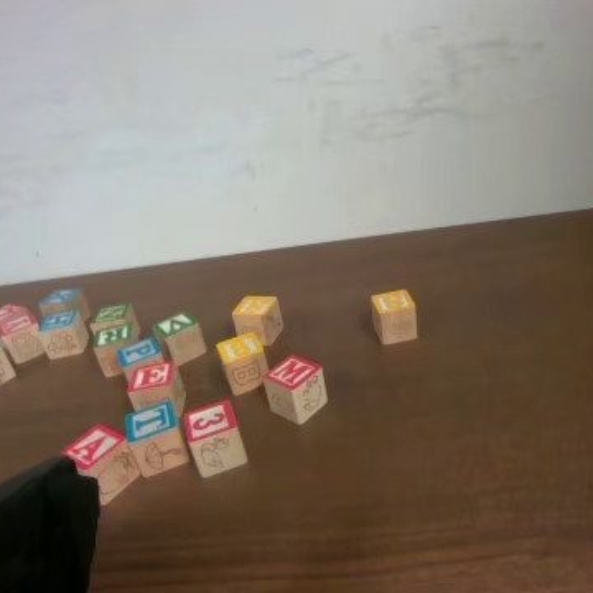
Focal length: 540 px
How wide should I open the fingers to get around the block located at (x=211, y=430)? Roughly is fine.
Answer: ~3 cm
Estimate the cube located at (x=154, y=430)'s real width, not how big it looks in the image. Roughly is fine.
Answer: ~3 cm
